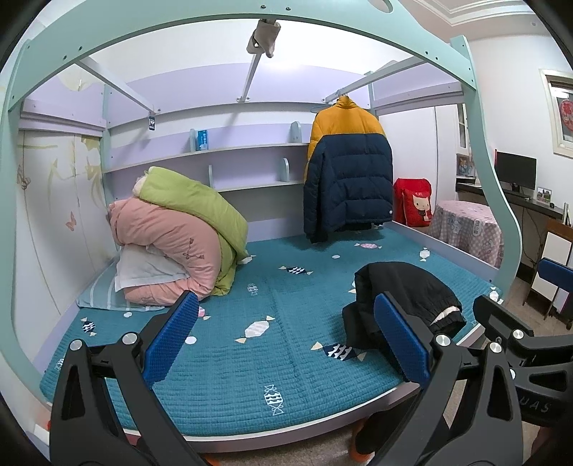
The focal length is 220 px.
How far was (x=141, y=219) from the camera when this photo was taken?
0.743m

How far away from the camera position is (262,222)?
143.4 cm

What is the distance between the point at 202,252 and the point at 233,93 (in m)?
0.968

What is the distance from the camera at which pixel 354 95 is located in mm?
1339

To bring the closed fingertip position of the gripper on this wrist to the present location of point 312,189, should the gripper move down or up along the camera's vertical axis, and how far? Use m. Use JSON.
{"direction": "up", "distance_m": 0.247}

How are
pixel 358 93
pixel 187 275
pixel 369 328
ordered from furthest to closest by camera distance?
pixel 358 93, pixel 187 275, pixel 369 328

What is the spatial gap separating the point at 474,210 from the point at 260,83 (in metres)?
1.538

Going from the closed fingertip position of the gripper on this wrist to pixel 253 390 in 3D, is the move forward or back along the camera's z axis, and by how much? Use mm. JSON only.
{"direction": "forward", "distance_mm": 323}

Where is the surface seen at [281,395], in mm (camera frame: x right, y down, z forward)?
(-16, 412, 440)

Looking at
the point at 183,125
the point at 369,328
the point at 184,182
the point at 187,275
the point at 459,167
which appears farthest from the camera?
the point at 459,167

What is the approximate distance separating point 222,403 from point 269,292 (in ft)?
1.752

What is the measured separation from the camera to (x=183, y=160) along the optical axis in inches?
45.22

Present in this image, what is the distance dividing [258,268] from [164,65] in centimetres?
139.0

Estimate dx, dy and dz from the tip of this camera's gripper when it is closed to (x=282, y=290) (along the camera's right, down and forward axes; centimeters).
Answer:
(-2.5, 22.0, 78.1)

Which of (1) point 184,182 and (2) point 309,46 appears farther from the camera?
(2) point 309,46

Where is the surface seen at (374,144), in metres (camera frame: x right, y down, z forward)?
(0.492, -0.490, 1.129)

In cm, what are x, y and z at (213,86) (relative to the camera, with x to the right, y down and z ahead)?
(-45.1, -86.7, 107.2)

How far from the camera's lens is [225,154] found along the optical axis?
1.219 meters

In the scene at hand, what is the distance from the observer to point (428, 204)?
158.8cm

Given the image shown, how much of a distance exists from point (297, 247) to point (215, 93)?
107.4cm

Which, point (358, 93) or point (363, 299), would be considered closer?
point (363, 299)

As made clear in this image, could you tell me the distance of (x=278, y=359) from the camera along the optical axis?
0.562 m

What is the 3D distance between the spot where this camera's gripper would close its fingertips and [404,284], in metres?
0.507

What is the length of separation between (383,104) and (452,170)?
1.054m

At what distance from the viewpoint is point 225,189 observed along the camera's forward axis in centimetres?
120.5

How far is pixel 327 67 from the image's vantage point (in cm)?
121.6
